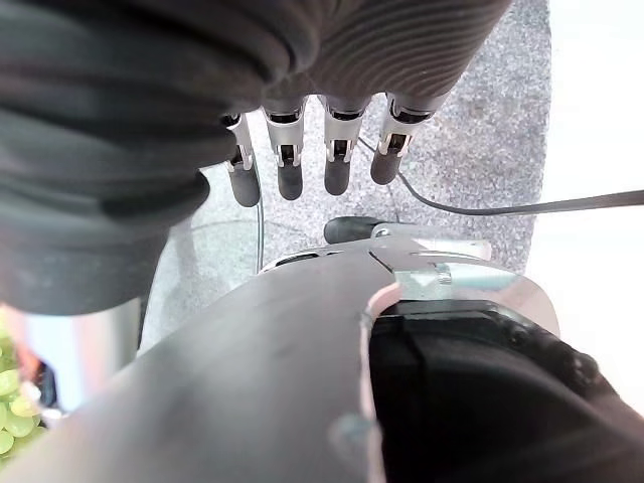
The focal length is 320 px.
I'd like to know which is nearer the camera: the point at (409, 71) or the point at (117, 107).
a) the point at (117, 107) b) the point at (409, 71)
a) the point at (117, 107)
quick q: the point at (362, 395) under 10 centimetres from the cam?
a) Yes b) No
a) Yes
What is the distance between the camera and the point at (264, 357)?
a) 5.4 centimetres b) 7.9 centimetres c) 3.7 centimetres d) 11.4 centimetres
b) 7.9 centimetres
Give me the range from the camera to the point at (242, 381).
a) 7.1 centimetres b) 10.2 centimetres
a) 7.1 centimetres
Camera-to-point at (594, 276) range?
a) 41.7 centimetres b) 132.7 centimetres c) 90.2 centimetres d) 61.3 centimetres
d) 61.3 centimetres
